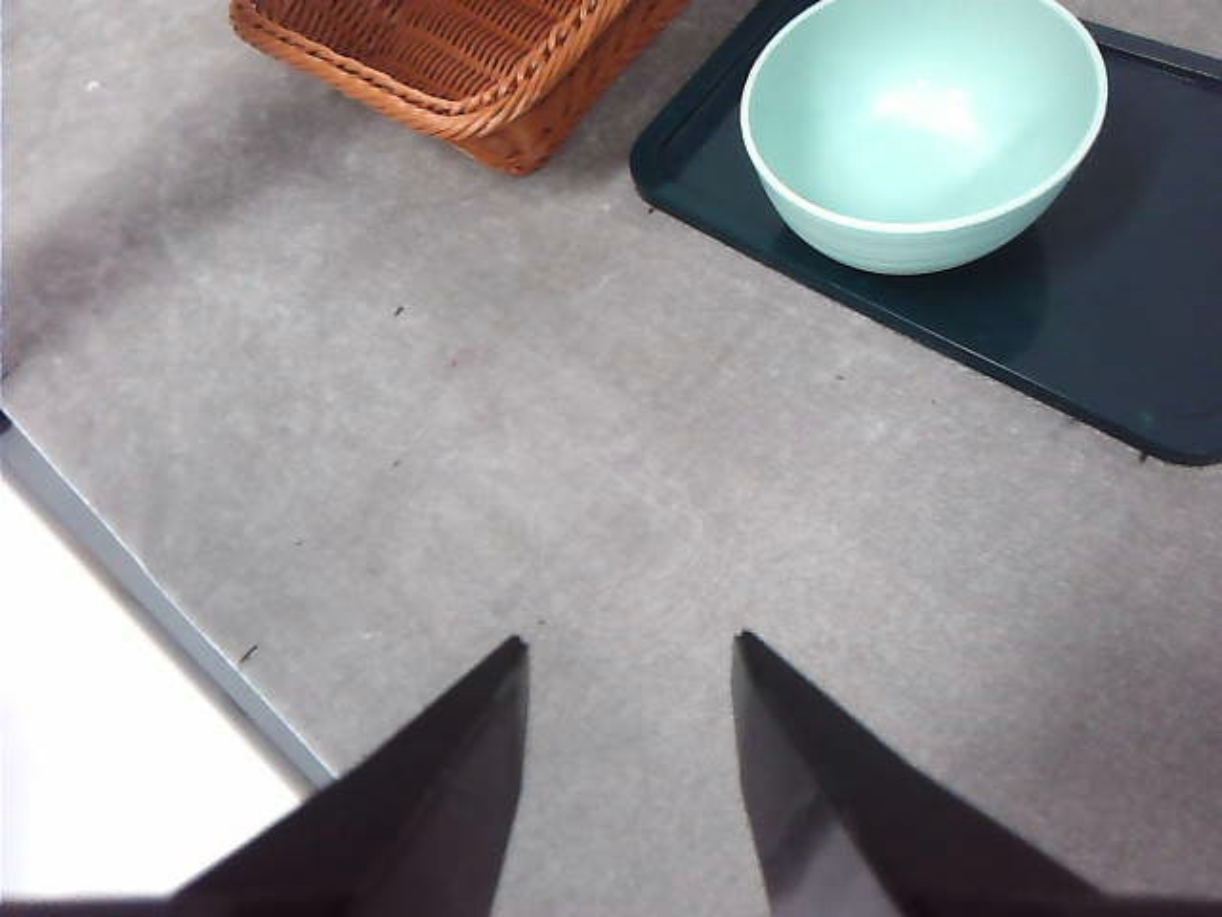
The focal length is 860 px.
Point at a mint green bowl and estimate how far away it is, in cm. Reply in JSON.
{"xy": [925, 127], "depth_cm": 35.5}
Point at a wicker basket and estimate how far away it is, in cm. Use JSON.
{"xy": [457, 56], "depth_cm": 44.3}
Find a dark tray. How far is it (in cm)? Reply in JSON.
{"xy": [1125, 323], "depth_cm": 30.6}
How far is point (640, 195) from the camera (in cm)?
38.5
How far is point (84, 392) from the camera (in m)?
0.414
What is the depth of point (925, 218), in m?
0.344
